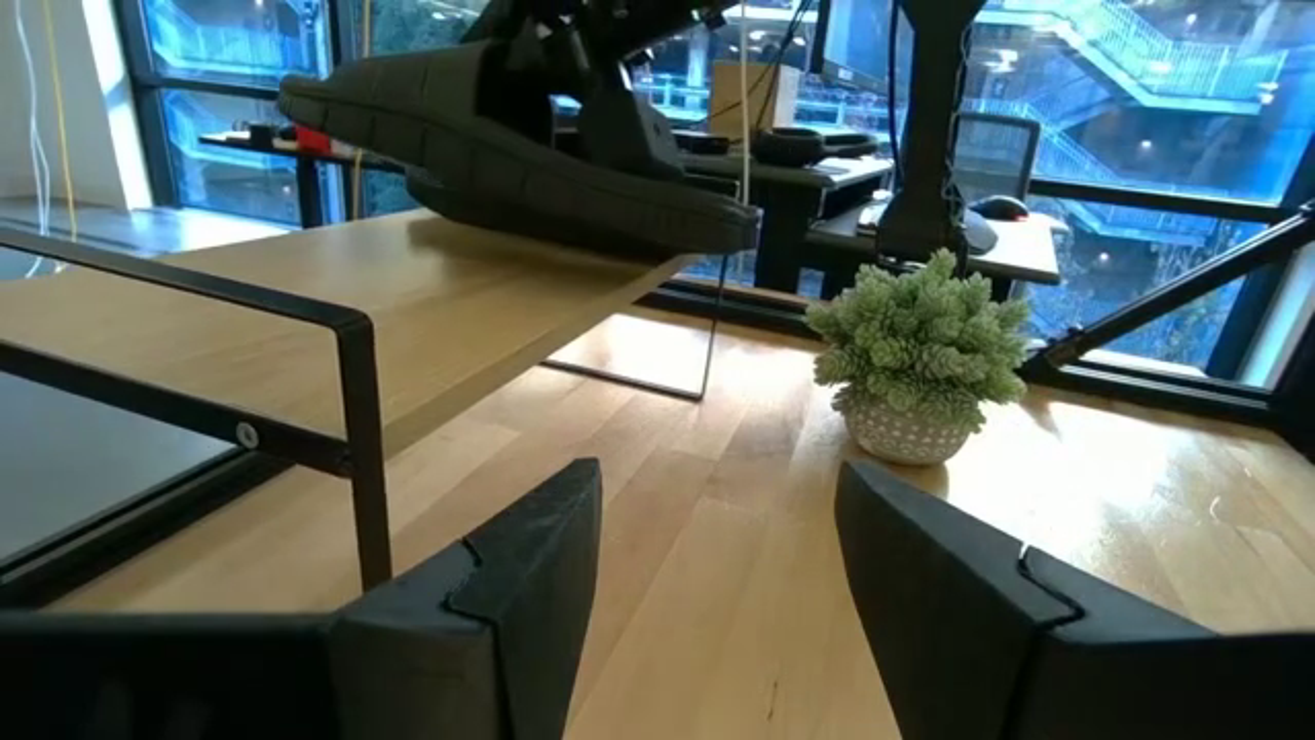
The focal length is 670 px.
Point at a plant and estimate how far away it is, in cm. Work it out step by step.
Pixel: (925, 356)
Endpoints: (824, 337), (1023, 342)
Span in the image = sqrt((1023 - 824)**2 + (342 - 337)**2) = 199 px
True span ~ 13.3 cm
Distance from the camera = focal length * true span / span in the image = 670 * 13.3 / 199 = 44.8 cm
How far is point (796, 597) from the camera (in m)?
0.34
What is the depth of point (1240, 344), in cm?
243.5
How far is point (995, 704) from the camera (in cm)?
6.4
